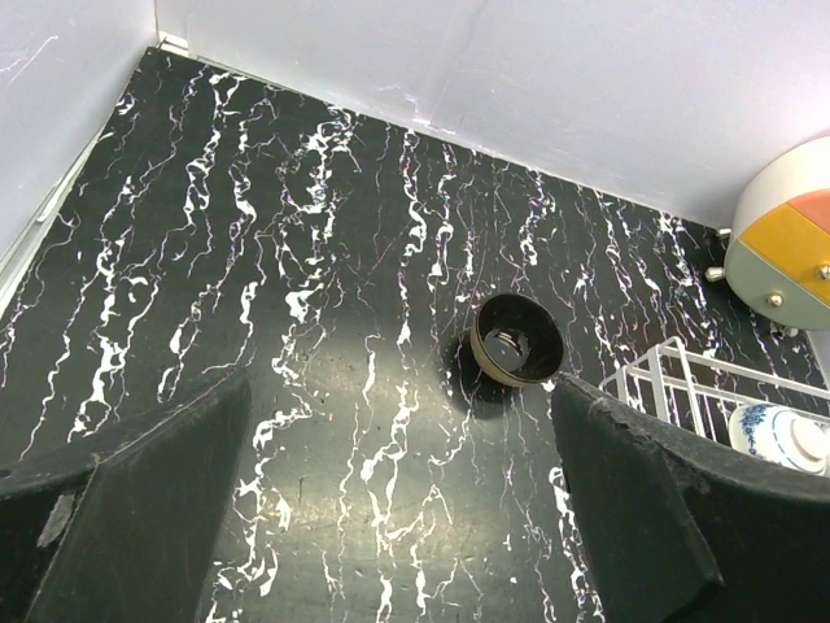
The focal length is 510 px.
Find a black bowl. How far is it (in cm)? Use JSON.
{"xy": [514, 336], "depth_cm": 61.2}
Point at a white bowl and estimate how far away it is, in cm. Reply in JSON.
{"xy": [765, 431], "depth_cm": 58.8}
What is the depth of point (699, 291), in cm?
81.3
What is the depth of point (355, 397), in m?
0.529
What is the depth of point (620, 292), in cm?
74.7
